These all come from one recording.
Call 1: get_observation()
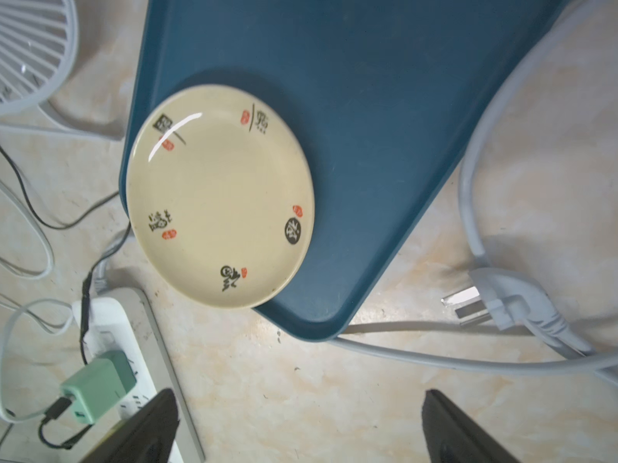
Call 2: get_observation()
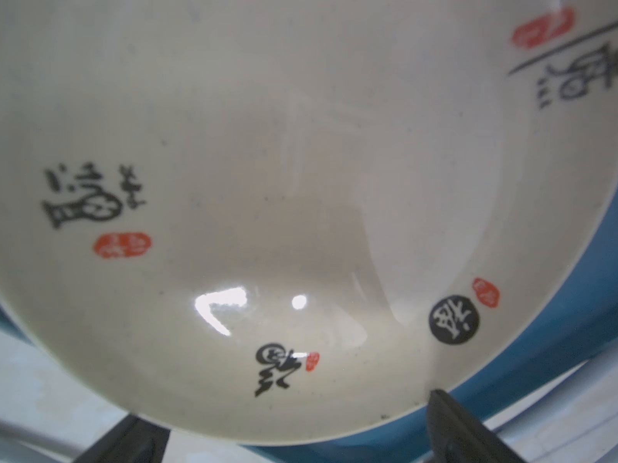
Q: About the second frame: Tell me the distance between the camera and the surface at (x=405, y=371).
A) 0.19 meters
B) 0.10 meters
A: B) 0.10 meters
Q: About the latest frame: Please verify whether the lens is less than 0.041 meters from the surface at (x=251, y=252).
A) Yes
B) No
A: B) No
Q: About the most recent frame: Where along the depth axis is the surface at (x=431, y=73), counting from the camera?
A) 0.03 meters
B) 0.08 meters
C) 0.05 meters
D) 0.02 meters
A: B) 0.08 meters
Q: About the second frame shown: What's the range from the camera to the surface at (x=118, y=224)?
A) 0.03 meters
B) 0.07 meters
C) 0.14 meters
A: B) 0.07 meters
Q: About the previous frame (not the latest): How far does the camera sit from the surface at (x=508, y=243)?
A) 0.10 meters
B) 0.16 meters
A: B) 0.16 meters
